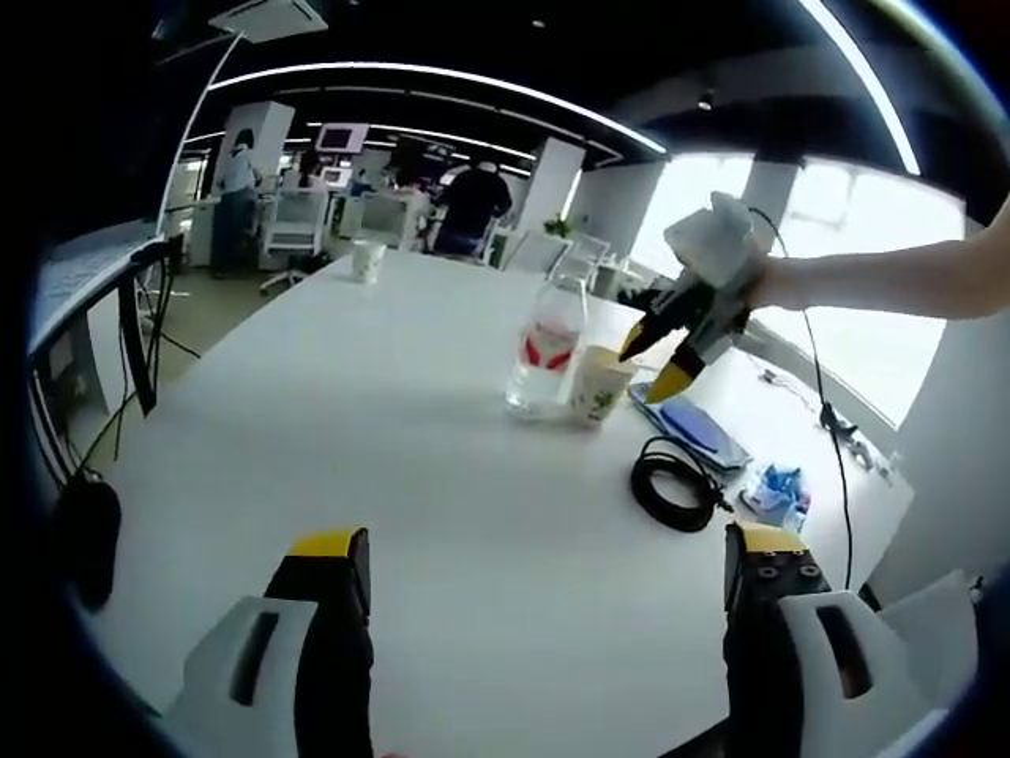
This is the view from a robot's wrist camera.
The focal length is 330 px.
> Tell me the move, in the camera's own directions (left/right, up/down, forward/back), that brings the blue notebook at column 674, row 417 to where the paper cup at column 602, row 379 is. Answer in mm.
132 mm left, 52 mm up, 106 mm back
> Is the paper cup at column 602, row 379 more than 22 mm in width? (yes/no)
yes
